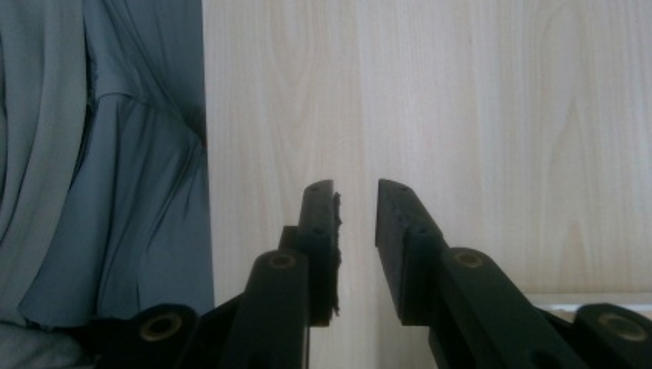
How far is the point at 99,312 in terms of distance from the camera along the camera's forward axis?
0.988ft

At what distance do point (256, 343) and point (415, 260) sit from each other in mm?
42

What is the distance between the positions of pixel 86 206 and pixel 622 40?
16.41 inches

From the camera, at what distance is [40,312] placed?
254mm

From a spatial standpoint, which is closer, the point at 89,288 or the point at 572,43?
the point at 572,43

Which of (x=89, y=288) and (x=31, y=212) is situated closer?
(x=31, y=212)

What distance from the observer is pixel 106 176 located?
26.5cm

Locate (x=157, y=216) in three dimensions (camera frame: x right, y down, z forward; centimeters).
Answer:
(-14.9, 2.8, 29.5)

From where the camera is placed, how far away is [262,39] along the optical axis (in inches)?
9.28

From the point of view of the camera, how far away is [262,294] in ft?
0.200

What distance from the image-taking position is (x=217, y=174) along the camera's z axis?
234mm

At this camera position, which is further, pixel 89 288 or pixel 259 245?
pixel 89 288

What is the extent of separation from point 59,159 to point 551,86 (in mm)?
362

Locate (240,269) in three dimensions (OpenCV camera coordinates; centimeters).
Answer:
(-5.9, 6.0, 23.2)

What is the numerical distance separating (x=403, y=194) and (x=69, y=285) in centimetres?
28.9

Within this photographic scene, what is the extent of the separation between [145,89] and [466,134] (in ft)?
0.861

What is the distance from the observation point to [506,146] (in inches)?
9.24

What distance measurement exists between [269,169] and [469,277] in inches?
7.24

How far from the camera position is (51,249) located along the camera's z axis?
25.4cm

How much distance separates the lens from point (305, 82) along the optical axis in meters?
0.235

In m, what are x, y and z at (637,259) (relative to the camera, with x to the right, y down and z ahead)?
(0.219, 0.052, 0.233)
